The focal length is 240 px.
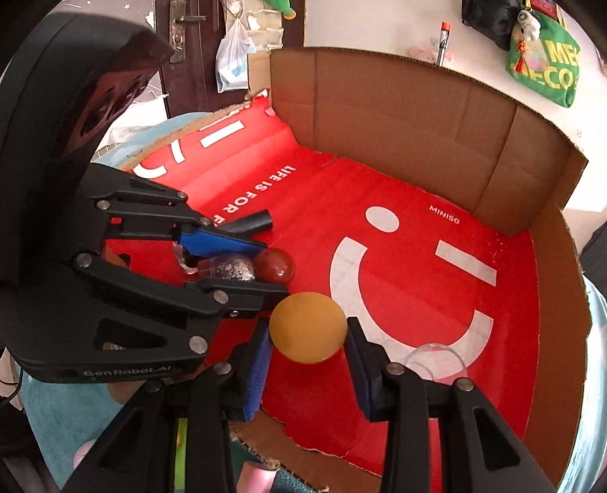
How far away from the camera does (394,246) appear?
18.3cm

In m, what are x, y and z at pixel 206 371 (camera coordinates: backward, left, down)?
(-0.071, 0.034, 0.043)

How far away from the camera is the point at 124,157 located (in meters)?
0.34

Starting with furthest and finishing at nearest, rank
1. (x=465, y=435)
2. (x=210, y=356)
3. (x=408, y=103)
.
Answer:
(x=408, y=103) > (x=210, y=356) > (x=465, y=435)

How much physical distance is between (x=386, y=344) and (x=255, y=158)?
22.9 cm

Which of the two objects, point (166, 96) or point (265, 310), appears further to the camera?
point (166, 96)

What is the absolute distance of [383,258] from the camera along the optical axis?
0.570 feet

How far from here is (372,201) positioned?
0.717ft

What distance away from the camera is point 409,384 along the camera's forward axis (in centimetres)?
6.3

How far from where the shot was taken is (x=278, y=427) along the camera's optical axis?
0.288 feet

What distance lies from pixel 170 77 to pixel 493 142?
870 mm

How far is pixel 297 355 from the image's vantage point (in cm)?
10.2

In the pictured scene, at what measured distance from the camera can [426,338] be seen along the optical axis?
5.10 inches

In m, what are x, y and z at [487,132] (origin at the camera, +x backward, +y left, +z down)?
(-0.152, -0.165, -0.108)

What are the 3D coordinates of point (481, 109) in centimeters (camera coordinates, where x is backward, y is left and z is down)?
(-14.2, -15.5, -12.6)

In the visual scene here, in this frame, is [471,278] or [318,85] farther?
[318,85]

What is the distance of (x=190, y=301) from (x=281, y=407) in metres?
0.07

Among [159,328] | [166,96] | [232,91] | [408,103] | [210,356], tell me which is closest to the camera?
[159,328]

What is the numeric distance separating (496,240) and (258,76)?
0.33 m

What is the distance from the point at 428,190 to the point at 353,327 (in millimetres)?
197

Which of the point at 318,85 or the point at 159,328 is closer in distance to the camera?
the point at 159,328

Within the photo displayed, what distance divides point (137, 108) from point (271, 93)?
526 millimetres

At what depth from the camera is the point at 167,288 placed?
82 millimetres
